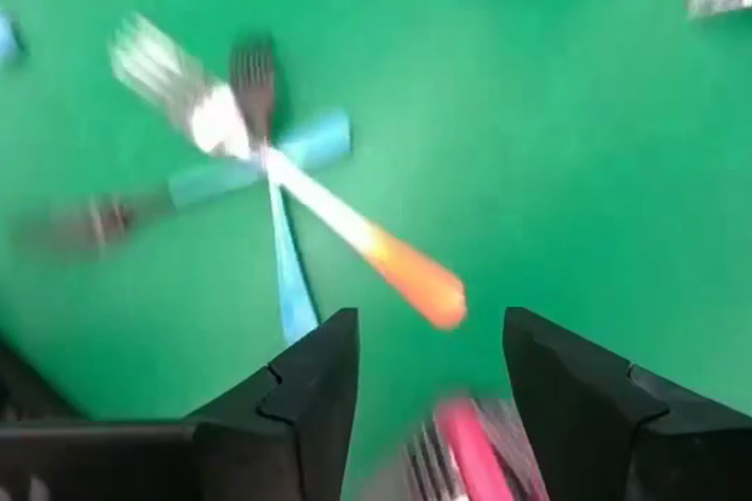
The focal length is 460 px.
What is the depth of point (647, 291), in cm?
22.2
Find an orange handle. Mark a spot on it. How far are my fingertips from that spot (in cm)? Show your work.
Where the fingertips would meet: pixel (432, 329), depth ≈ 11.0 cm
Orange handle: pixel (424, 281), depth ≈ 22.5 cm
Forward = object depth - fingertip depth = 22.5 - 11.0 = 11.5 cm
Right of the fingertips ≈ 0.7 cm
Down from the fingertips ≈ -0.3 cm
Total distance = sqrt(forward^2 + right^2 + down^2) = sqrt(11.5^2 + 0.7^2 + (-0.3)^2) = 11.5 cm
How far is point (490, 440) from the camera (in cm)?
20.0
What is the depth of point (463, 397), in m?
0.22
